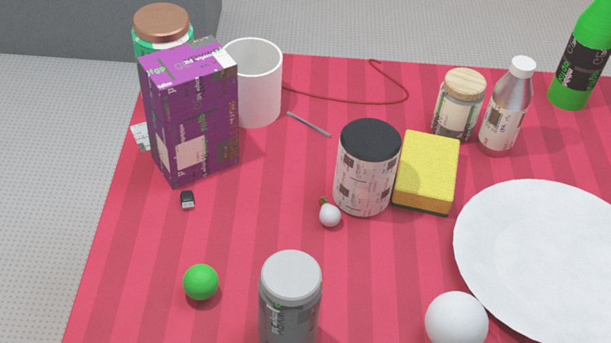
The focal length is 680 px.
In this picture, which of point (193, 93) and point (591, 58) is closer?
point (193, 93)

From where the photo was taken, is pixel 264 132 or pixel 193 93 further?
pixel 264 132

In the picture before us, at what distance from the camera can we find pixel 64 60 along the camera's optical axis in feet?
6.639

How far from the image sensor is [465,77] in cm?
91.7

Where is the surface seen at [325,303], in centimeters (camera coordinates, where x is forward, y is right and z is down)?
(77.8, 2.3, 15.0)

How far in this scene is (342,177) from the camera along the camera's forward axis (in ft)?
2.720

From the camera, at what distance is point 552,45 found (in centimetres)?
221.4

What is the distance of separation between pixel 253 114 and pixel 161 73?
0.196 m

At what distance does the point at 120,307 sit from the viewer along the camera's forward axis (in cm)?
75.9

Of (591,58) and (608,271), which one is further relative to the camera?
(591,58)

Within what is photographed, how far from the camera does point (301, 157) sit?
931 millimetres

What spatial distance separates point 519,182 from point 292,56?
40.2 centimetres

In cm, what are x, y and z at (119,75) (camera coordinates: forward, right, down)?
(199.2, -54.1, -28.1)

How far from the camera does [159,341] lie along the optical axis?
73.4cm

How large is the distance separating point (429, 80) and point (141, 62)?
1.538 ft

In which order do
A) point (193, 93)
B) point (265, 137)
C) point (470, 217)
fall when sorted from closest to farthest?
point (193, 93) < point (470, 217) < point (265, 137)

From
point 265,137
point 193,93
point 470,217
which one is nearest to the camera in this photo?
point 193,93

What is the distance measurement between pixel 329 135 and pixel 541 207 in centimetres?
29.8

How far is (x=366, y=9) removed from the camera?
7.519ft

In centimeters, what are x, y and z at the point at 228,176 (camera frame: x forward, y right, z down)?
(90.0, -10.1, 0.7)

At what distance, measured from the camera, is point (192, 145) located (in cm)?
84.3

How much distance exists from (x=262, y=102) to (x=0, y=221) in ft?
3.191

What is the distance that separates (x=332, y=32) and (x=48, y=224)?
3.508ft
